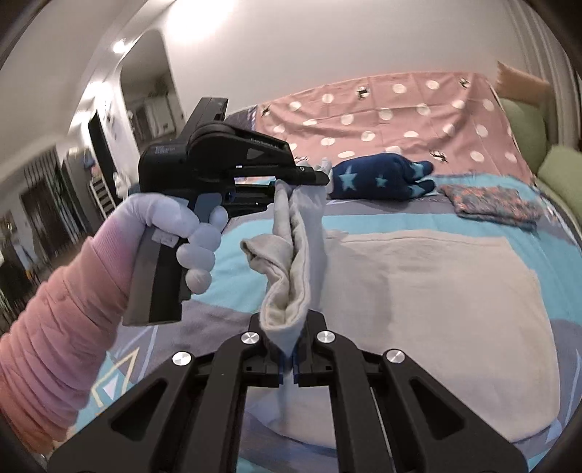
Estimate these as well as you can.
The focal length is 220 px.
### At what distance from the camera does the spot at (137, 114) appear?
Approx. 258.3cm

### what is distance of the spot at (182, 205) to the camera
Approx. 14.2cm

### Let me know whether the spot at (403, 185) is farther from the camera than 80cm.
No

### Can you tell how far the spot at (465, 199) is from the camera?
Approx. 33.9cm

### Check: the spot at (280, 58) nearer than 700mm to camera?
No

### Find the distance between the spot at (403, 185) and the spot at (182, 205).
Approx. 41.3cm

